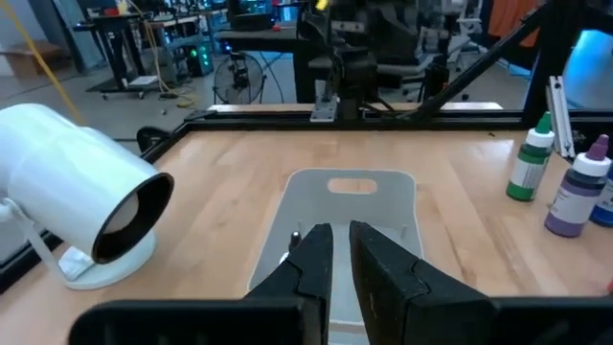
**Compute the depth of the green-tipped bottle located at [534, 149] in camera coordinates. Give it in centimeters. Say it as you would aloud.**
thirty-nine centimetres

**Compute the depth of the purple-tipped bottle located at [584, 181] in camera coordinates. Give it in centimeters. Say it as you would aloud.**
thirty-three centimetres

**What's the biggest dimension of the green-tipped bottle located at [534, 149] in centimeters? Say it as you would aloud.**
twelve centimetres

